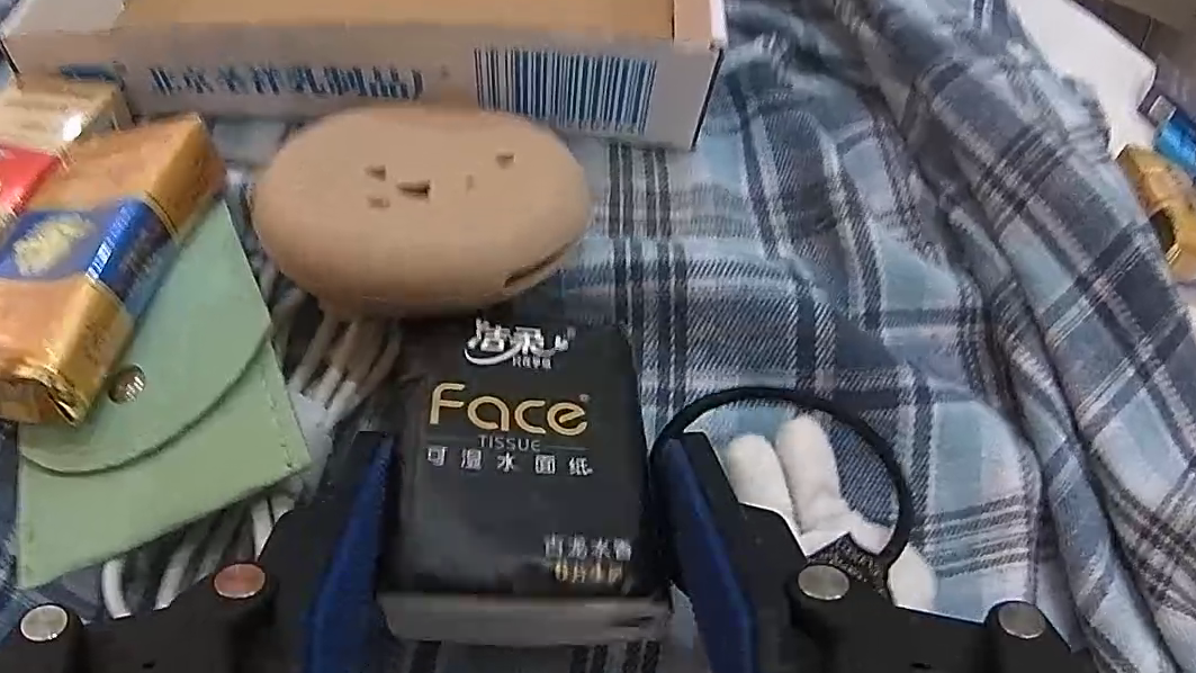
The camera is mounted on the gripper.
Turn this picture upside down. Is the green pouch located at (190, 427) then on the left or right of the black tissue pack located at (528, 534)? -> right
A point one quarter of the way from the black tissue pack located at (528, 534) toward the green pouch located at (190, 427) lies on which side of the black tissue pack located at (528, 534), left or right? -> left
